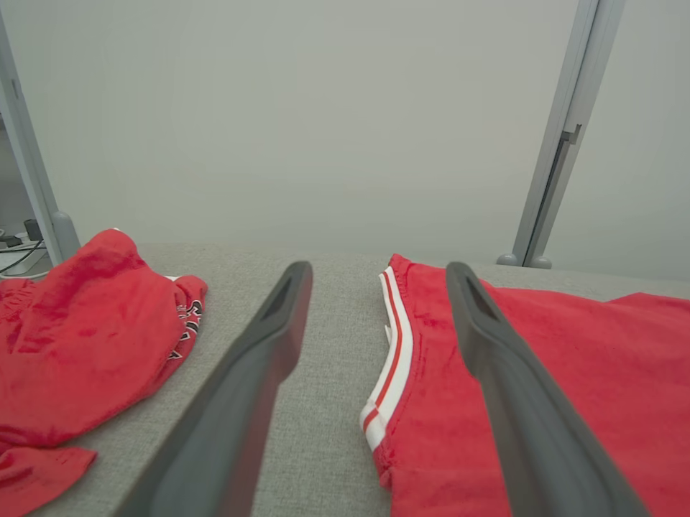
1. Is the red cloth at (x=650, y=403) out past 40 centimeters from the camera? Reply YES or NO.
NO.
